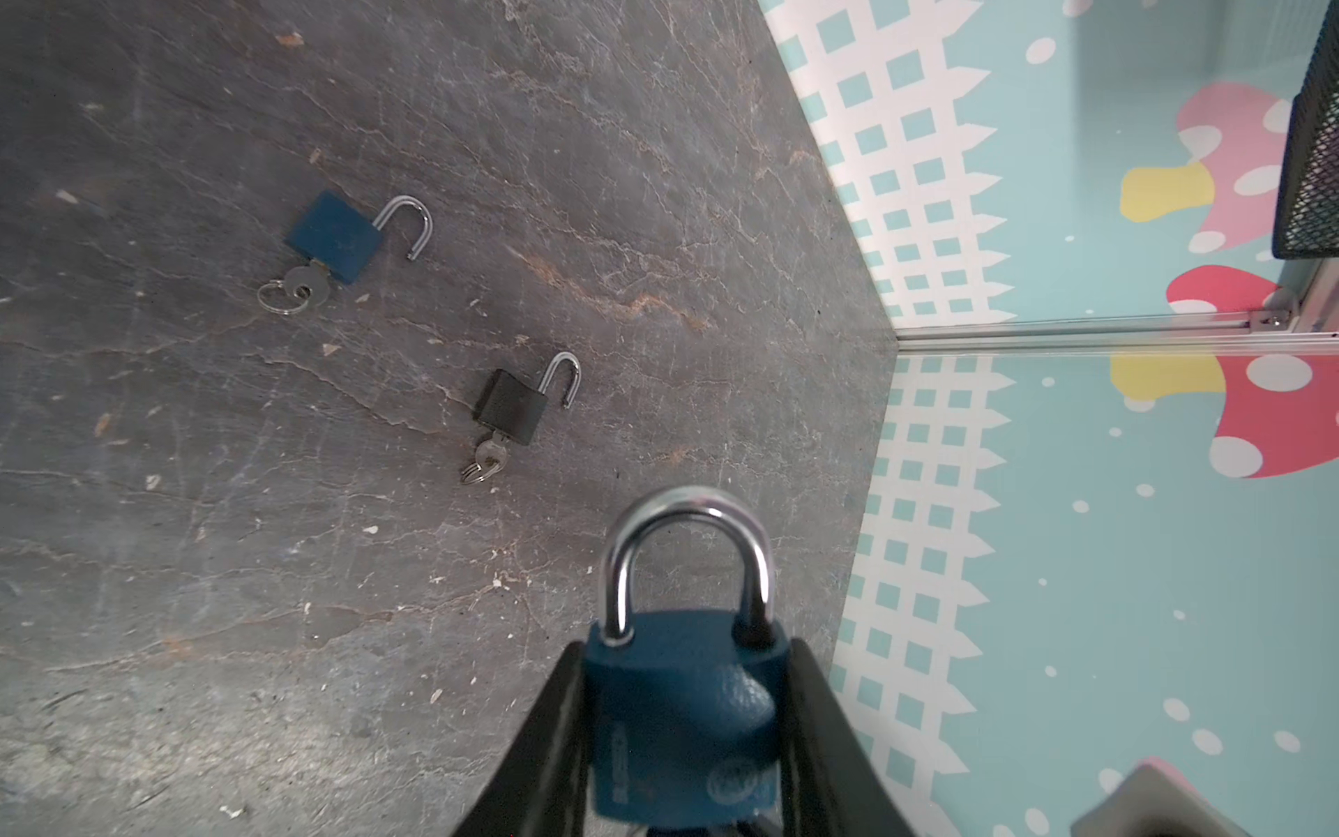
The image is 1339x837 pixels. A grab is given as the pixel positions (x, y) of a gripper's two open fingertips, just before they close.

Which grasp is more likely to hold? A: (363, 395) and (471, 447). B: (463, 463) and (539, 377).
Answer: B

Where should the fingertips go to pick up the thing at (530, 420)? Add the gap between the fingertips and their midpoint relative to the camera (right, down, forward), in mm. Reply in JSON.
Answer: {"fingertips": [[457, 398], [540, 444]], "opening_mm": 54, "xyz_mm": [-95, 10, 252]}

